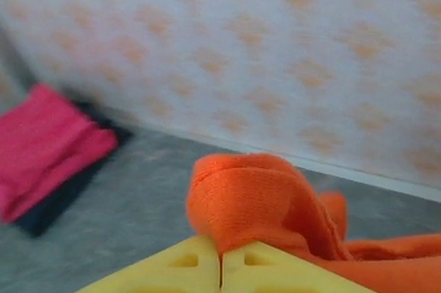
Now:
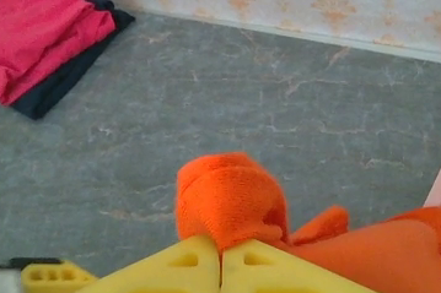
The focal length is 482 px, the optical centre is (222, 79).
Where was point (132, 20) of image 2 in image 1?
[130, 135]
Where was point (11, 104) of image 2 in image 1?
[13, 222]
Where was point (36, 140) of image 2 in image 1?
[34, 259]
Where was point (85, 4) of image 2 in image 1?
[87, 123]
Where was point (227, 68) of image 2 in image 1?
hidden
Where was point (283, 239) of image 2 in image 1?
on the gripper
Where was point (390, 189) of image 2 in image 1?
out of view
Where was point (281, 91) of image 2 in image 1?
hidden
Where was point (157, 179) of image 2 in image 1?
out of view
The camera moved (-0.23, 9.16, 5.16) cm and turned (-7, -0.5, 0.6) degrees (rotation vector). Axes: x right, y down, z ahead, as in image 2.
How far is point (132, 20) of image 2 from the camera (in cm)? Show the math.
Same point in image 1: (130, 135)
Lens distortion: small
Corrected for the turn = (130, 135) rotated by (7, 0.5, -0.6) degrees = (135, 77)
Disparity in y = 77 − 20 = 57 px
Pixels from centre = 77 − 79 = -2 px
Depth = (focal length × move down − pixels from centre × move ahead) ÷ disparity = (482 × 9.16 − (-2) × 5.16) ÷ 57 = (4415.12 − (-10.32)) ÷ 57 = 4425.44 ÷ 57 = 77.6 cm
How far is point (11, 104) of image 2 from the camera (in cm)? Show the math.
Same point in image 1: (13, 222)
Lens distortion: small
Corrected for the turn = (13, 222) rotated by (7, 0.5, -0.6) degrees = (25, 162)
Disparity in y = 162 − 104 = 58 px
Pixels from centre = 162 − 79 = 83 px
Depth = (focal length × move down − pixels from centre × move ahead) ÷ disparity = (482 × 9.16 − 83 × 5.16) ÷ 58 = (4415.12 − 428.28) ÷ 58 = 3986.84 ÷ 58 = 68.7 cm
